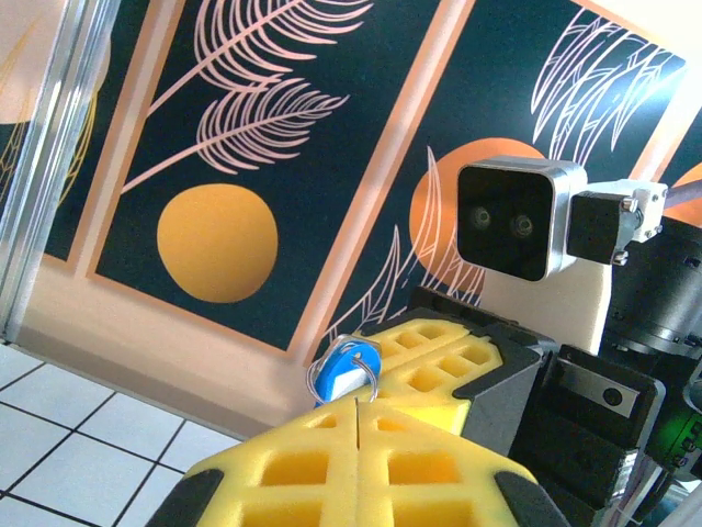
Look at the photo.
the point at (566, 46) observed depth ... 583 mm
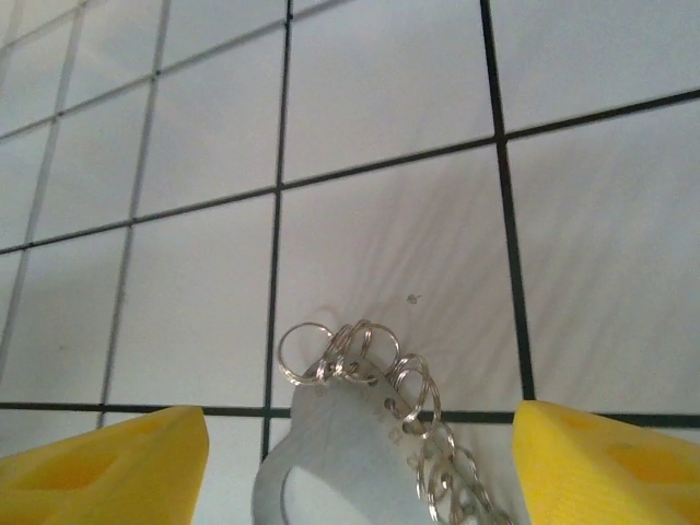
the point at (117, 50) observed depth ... 300 mm
